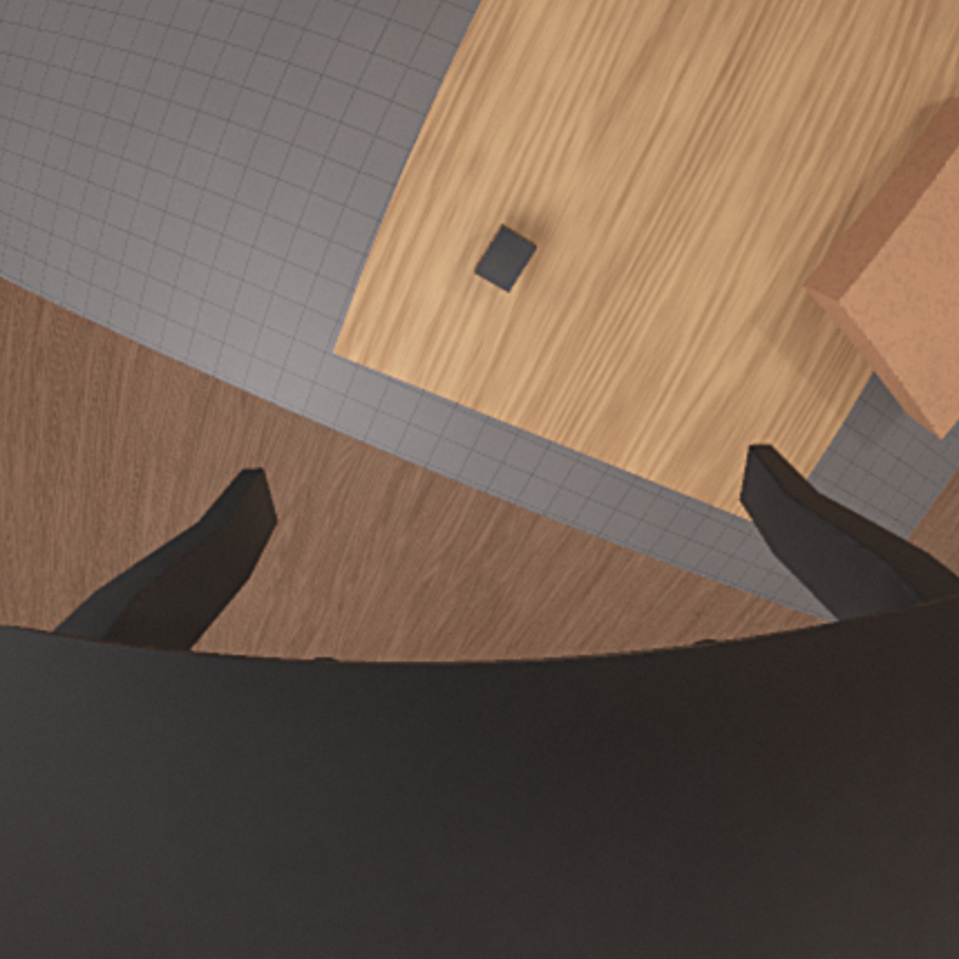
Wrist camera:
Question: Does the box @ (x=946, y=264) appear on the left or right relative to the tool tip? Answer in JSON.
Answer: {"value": "right"}

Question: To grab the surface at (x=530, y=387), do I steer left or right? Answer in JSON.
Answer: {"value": "right"}

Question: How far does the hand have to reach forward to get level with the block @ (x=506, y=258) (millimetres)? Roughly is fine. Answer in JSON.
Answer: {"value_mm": 231}

